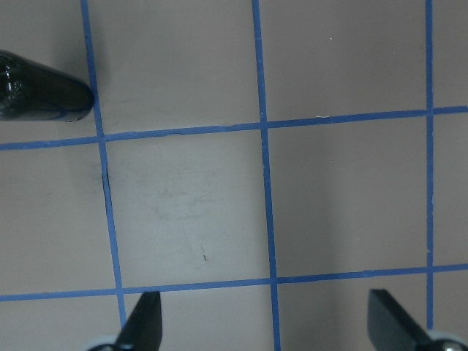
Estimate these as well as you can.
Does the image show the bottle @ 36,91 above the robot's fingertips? yes
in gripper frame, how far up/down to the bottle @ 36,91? up by 12.6 cm
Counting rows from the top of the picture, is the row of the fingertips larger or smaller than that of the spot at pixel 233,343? smaller
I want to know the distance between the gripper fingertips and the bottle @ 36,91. 33.4 cm
